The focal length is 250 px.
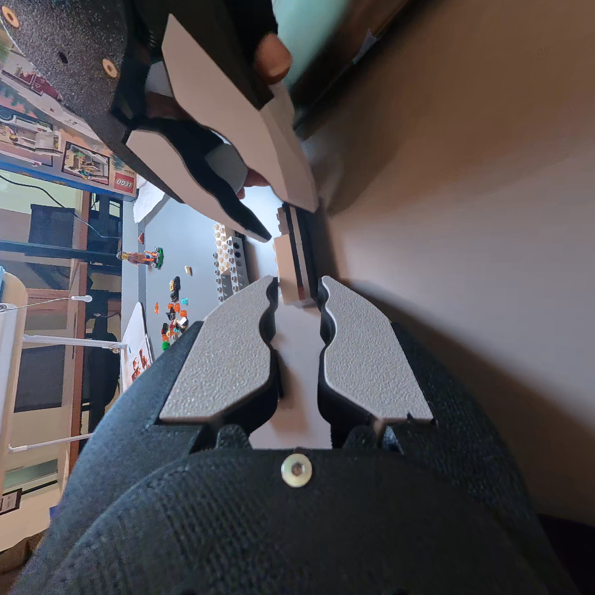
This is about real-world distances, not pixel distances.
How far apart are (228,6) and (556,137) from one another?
4.95 inches

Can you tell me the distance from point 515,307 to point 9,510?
3282mm

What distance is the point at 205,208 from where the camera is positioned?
6.08 inches

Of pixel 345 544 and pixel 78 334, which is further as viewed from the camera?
pixel 78 334

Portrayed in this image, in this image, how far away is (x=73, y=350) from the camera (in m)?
1.410

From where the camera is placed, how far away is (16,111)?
0.395 meters

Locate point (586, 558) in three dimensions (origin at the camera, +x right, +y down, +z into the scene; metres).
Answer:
(0.079, 0.071, 0.069)

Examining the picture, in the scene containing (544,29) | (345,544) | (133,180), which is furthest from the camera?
(133,180)

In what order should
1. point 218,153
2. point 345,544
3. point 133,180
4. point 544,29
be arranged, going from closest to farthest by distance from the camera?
point 345,544 < point 544,29 < point 218,153 < point 133,180

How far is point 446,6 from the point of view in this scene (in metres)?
0.110

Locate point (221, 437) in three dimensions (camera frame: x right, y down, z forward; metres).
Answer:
(-0.017, 0.032, 0.058)

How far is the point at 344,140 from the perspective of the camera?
14.6 cm

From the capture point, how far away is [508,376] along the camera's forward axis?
0.290 feet

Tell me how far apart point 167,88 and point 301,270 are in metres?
0.119

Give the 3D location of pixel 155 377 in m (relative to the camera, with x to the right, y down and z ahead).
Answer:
(-0.041, 0.023, 0.073)

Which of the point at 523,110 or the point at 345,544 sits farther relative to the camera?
the point at 523,110

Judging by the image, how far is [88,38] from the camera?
101mm

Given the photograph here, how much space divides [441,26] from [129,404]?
0.612ft

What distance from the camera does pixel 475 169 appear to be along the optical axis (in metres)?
0.099

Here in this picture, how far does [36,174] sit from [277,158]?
0.557 metres

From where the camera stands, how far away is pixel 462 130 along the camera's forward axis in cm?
10.3

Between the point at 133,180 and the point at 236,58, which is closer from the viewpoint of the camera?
the point at 236,58

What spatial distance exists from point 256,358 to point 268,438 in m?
0.129
